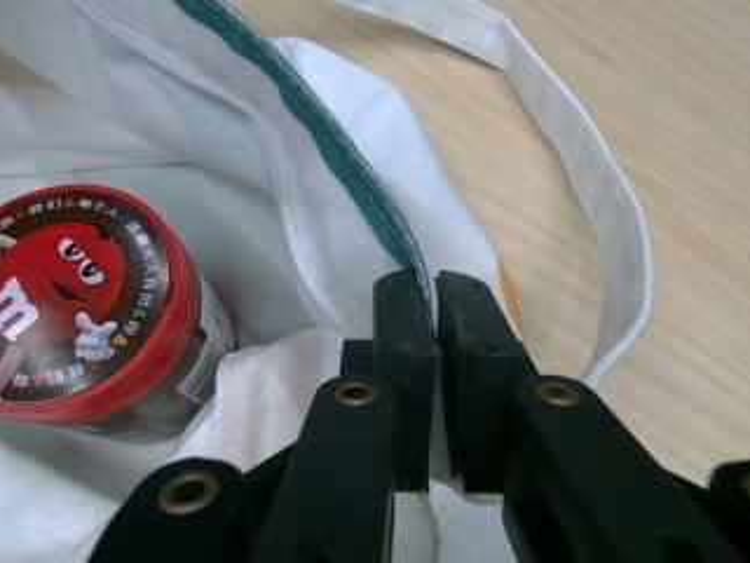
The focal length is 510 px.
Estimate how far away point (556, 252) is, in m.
0.231
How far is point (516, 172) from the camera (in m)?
0.247
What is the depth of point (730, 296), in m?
0.227
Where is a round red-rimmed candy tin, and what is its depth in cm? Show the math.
Position in the image: (76, 331)
Endpoints: (60, 423), (100, 187)
Size in the image = sqrt((100 - 60)**2 + (423 - 187)**2) = 239 px
True size ~ 6.4 cm
Depth = focal length * true size / size in the image = 510 * 6.4 / 239 = 13.7 cm
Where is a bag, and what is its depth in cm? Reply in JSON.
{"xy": [8, 137], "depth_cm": 21.7}
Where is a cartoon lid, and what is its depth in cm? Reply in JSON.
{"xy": [48, 285], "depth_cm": 13.0}
